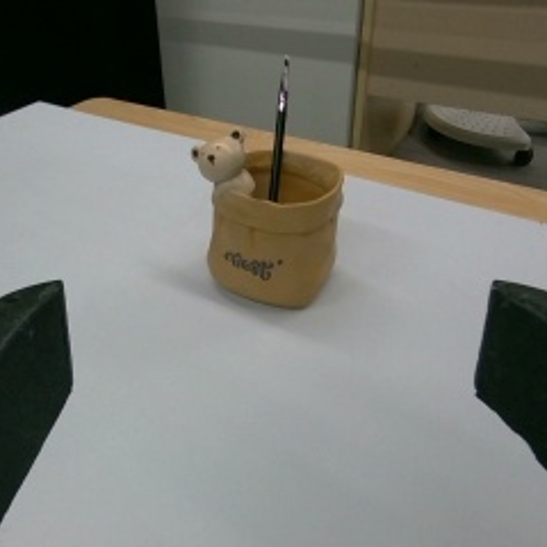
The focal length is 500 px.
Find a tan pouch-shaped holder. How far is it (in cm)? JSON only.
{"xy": [272, 254], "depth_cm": 28.7}
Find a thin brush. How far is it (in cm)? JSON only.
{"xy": [274, 176], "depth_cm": 31.3}
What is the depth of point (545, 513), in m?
0.206
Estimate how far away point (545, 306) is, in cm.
8.4
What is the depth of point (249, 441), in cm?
24.1
